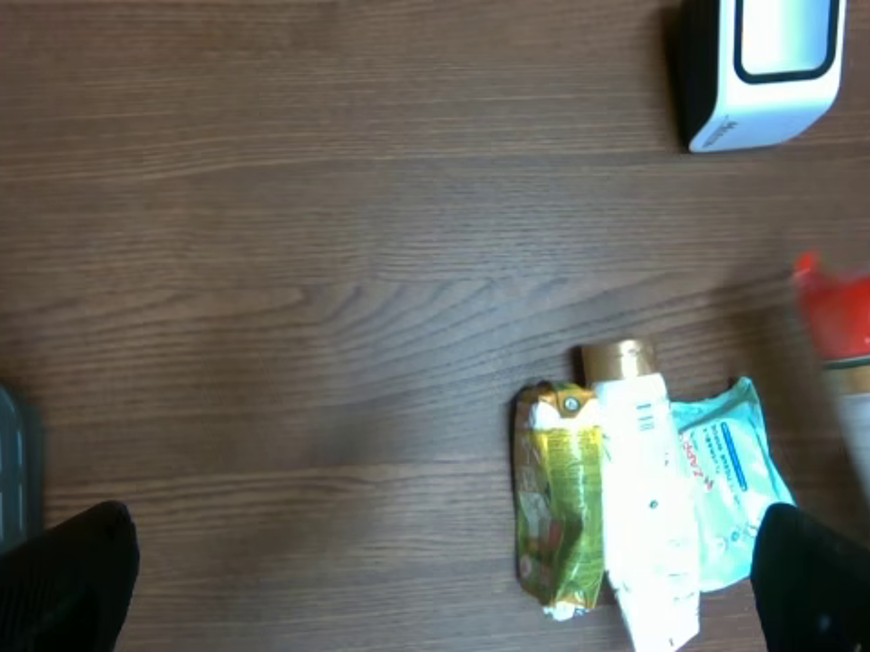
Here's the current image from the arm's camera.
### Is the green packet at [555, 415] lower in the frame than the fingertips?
nope

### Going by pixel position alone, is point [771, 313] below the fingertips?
nope

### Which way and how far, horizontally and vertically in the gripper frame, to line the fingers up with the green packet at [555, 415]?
73mm to the right, then 135mm down

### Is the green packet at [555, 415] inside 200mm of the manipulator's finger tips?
nope

